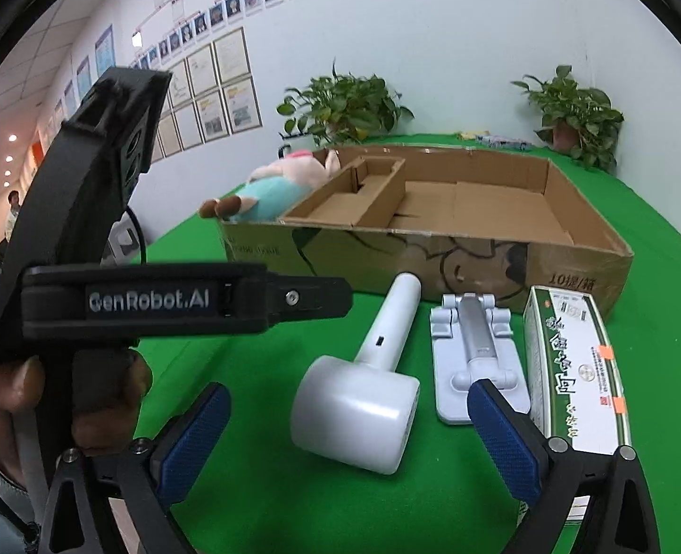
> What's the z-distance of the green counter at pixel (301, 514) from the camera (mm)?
approx. 123 mm
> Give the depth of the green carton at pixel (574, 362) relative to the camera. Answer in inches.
approx. 5.2 in
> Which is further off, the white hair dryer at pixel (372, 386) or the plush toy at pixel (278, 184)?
the plush toy
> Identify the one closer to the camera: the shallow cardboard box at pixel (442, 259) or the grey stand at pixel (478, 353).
the grey stand
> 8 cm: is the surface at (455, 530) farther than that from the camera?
yes
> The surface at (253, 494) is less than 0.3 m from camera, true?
yes
